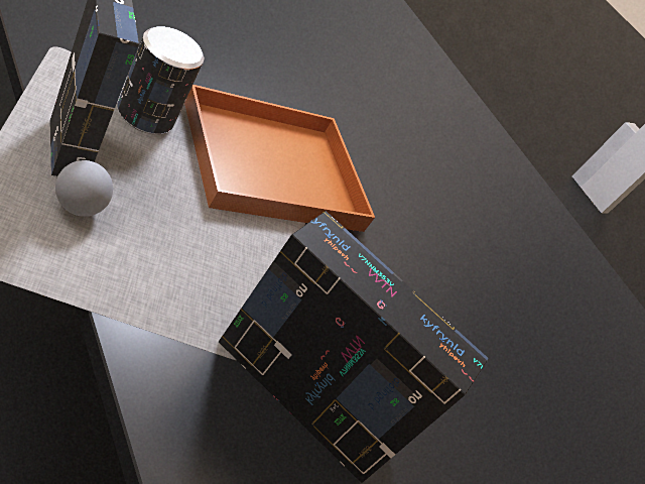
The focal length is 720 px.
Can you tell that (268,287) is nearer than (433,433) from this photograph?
Yes

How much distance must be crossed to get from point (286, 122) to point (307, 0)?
0.430 m

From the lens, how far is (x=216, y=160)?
2.963ft

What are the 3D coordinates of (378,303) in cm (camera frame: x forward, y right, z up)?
(61.2, 4.7, -5.1)

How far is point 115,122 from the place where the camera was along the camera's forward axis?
863 millimetres

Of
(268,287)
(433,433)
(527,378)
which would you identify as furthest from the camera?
(527,378)

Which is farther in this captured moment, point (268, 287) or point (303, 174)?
point (303, 174)

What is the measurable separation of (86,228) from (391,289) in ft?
1.059

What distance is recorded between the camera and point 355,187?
3.227 ft

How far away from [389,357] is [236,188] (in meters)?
0.357

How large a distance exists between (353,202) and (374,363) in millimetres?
391

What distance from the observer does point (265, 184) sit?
92.1cm

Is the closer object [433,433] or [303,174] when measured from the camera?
[433,433]

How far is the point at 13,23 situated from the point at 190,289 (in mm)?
436

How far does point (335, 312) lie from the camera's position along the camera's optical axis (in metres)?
0.626

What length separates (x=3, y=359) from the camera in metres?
1.258

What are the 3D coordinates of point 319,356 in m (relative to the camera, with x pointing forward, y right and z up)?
(0.655, -0.002, -0.103)

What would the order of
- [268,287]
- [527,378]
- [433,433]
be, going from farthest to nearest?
[527,378] → [433,433] → [268,287]

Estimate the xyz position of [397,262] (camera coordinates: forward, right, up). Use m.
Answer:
(0.951, 0.098, -0.027)

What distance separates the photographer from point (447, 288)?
967 mm

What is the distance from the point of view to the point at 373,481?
70.0 cm

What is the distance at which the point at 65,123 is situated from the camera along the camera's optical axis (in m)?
0.728

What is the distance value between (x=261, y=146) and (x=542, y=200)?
55.7 centimetres
